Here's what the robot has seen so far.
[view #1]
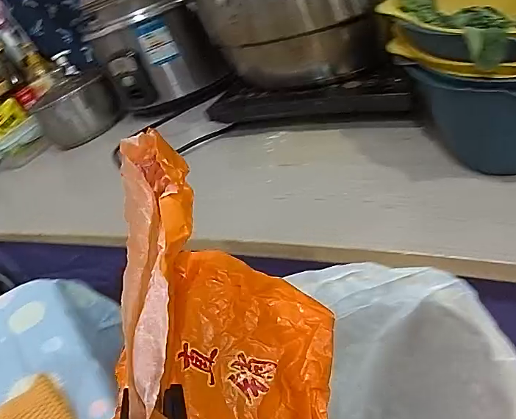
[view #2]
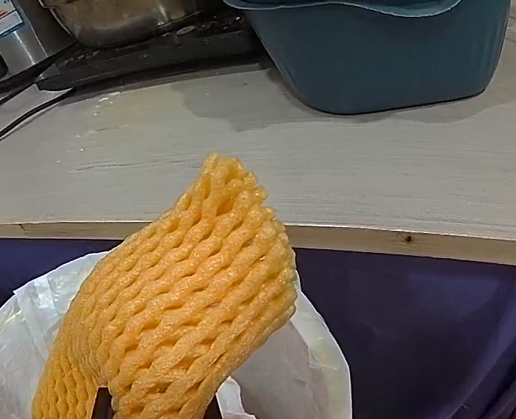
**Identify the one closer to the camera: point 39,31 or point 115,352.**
Point 115,352.

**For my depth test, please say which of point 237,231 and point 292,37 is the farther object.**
Point 292,37.

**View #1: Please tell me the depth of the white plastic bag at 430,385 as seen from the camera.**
34.1 centimeters.

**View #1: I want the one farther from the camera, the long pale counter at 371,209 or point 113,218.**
Point 113,218.

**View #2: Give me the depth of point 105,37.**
45.8 centimeters.

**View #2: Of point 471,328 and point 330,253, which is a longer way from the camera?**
Point 471,328.

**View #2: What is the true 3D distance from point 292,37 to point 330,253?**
13.6 centimeters.

